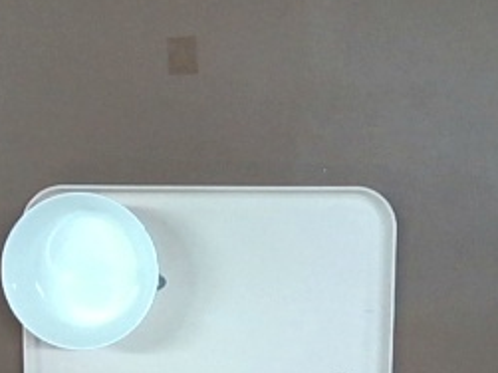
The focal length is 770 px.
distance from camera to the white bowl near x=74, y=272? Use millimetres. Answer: 614
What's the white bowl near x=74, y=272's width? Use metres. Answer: 0.119
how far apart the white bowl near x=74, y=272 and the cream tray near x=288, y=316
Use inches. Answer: 7.1
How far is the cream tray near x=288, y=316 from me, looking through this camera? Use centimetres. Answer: 63.8
